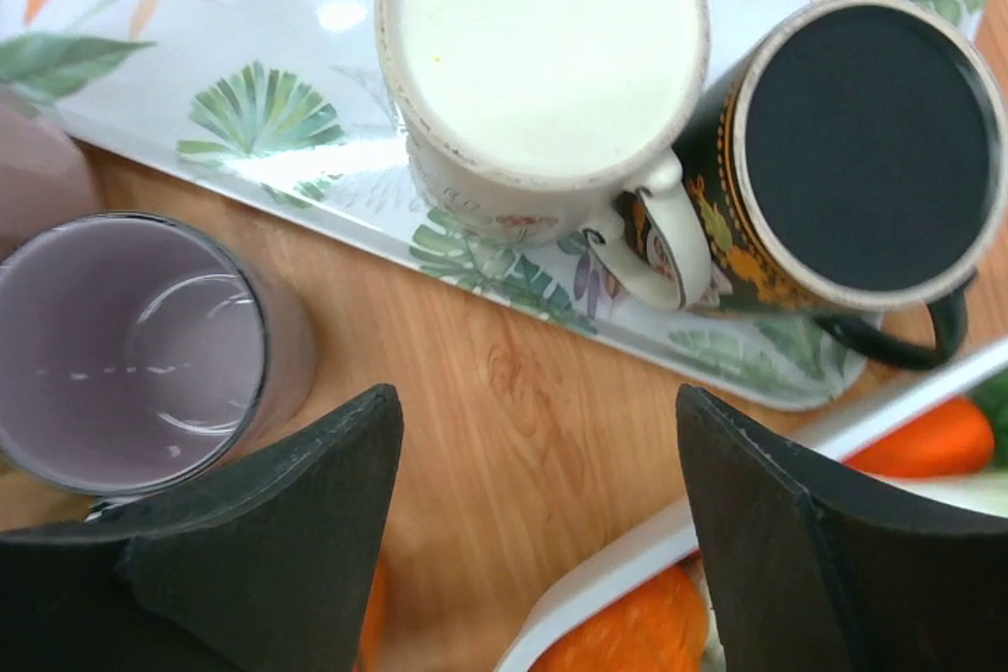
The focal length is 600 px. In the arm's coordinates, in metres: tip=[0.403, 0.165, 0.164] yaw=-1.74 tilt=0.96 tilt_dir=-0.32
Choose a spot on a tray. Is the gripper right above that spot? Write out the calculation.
Tray: at (226, 90)
Where the gripper would land: (476, 390)
Gap right in the picture ≈ -0.114 m
Gap up in the picture ≈ 0.137 m
Picture right, in the arm's axes = (cos(yaw), sin(yaw)) = (cos(-1.74), sin(-1.74)) = (-0.168, -0.986)
Picture up, in the arm's axes = (-sin(yaw), cos(yaw)) = (0.986, -0.168)
Move = gap right × picture right + gap up × picture up = -0.114 × (-0.168, -0.986) + 0.137 × (0.986, -0.168) = (0.154, 0.089) m
Goal = tip + move = (0.403, 0.165) + (0.154, 0.089) = (0.557, 0.254) m
Length of the move = √(0.154² + 0.089²) = 0.178 m
Lined up (within 0.02 m)? 0.178 ≥ 0.02, so no
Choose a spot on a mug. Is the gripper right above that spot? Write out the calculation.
Mug: at (543, 97)
Where the gripper would land: (476, 390)
Gap right in the picture ≈ 0.010 m
Gap up in the picture ≈ 0.089 m
Picture right, in the arm's axes = (cos(yaw), sin(yaw)) = (cos(-1.74), sin(-1.74)) = (-0.168, -0.986)
Picture up, in the arm's axes = (-sin(yaw), cos(yaw)) = (0.986, -0.168)
Move = gap right × picture right + gap up × picture up = 0.010 × (-0.168, -0.986) + 0.089 × (0.986, -0.168) = (0.086, -0.025) m
Goal = tip + move = (0.403, 0.165) + (0.086, -0.025) = (0.489, 0.140) m
Length of the move = √(0.086² + (-0.025)²) = 0.090 m
Lined up (within 0.02 m)? 0.090 ≥ 0.02, so no
